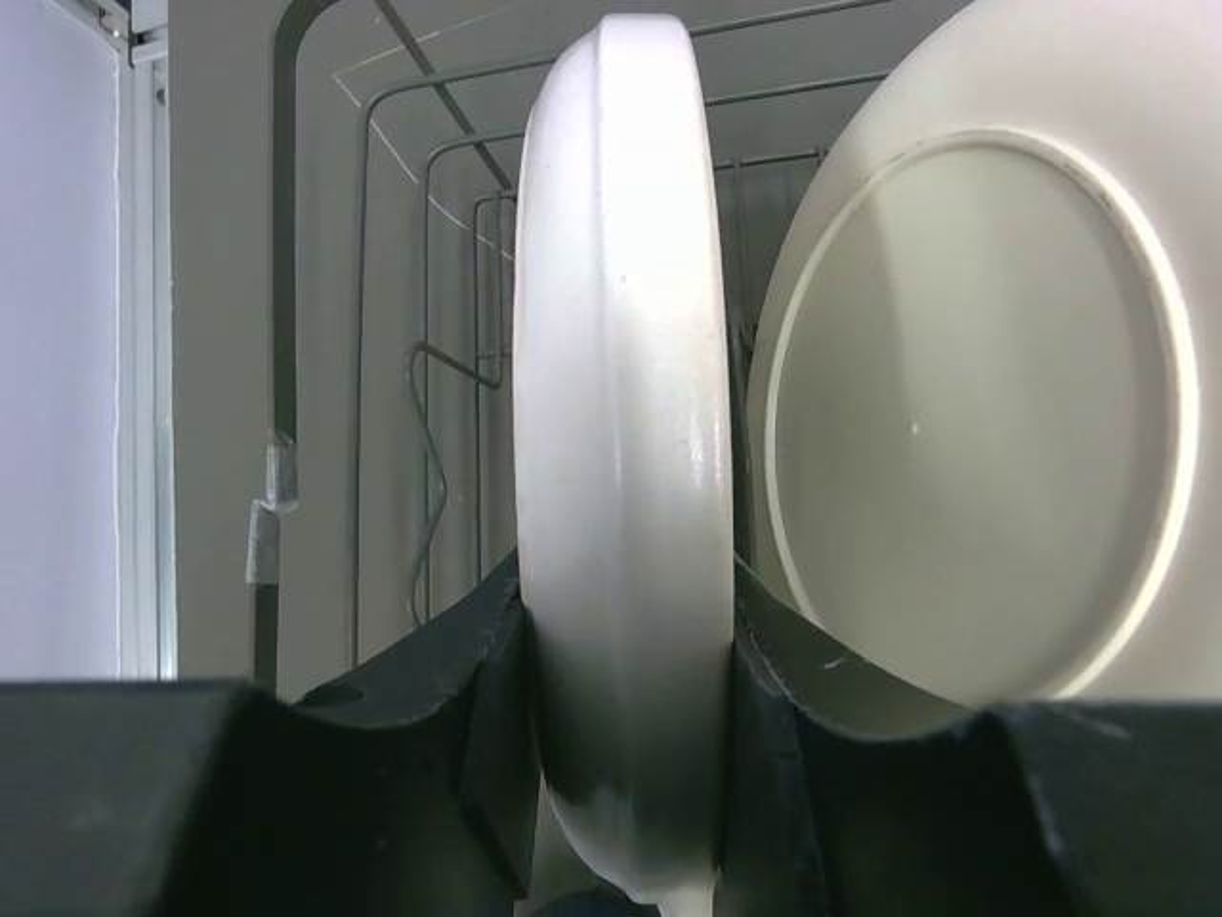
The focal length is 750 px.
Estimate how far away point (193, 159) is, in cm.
34.9
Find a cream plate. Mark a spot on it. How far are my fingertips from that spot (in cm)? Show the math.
Where the fingertips would meet: at (625, 556), depth ≈ 14.9 cm
Cream plate: at (621, 386), depth ≈ 9.2 cm
Ahead = object depth − fingertip depth = 9.2 − 14.9 = -5.7 cm
Right of the fingertips ≈ -0.1 cm
Down from the fingertips ≈ -2.8 cm
Straight-line distance = √(ahead² + right² + down²) = √((-5.7)² + (-0.1)² + (-2.8)²) = 6.4 cm
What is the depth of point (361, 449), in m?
0.31
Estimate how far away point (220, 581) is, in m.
0.31
